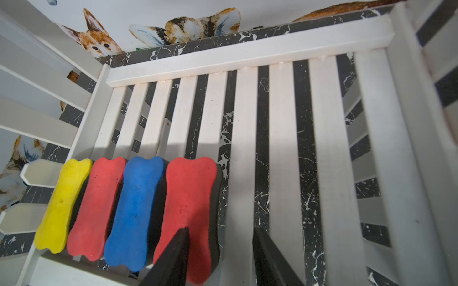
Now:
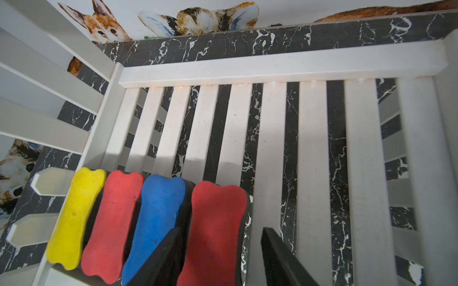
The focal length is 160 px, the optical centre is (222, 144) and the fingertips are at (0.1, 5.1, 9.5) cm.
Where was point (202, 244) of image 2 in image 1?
[178, 213]
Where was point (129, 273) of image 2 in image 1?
[111, 247]
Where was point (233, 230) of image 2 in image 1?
[205, 196]
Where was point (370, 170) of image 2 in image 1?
[333, 135]
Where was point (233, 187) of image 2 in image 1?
[204, 159]
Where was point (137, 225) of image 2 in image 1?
[118, 203]
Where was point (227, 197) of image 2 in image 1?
[199, 168]
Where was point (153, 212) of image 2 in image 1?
[134, 190]
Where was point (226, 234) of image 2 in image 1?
[199, 201]
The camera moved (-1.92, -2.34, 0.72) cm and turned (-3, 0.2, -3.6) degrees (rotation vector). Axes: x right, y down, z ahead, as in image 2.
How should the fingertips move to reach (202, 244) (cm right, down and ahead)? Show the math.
Match in image 1: (178, 213)
Lens distortion: small
With the camera's turn undone = (178, 213) rotated by (3, -0.2, 3.6) degrees = (174, 201)
Shift in y = 201 - 244 = -43 px
Pixels from centre = 201 - 144 = 57 px
Depth = (focal length * move down - pixels from centre * move ahead) / shift = (160 * (-2.34) - 57 * 0.72) / (-43) = (-374.4 - 41.04) / (-43) = -415.44 / (-43) = 9.7 cm
Right of the camera ~ -1.2 cm
Down from the camera ~ 5.6 cm
From the fingertips = (right, down, depth) - fingertips = (-1.2, 5.6, 9.7) - (0.1, 5.1, 9.5) = (-1.3, 0.5, 0.2) cm
Between the fingers? yes
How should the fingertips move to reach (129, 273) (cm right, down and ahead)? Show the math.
Match in image 1: (111, 247)
Lens distortion: small
With the camera's turn undone = (111, 247) rotated by (3, -0.2, 3.6) degrees = (108, 229)
Shift in y = 229 - 273 = -44 px
Pixels from centre = 229 - 144 = 85 px
Depth = (focal length * move down - pixels from centre * move ahead) / shift = (160 * (-2.34) - 85 * 0.72) / (-44) = (-374.4 - 61.2) / (-44) = -435.6 / (-44) = 9.9 cm
Right of the camera ~ -5.7 cm
Down from the camera ~ 7.4 cm
From the fingertips = (right, down, depth) - fingertips = (-5.7, 7.4, 9.9) - (0.1, 5.1, 9.5) = (-5.8, 2.3, 0.4) cm
Between the fingers? no
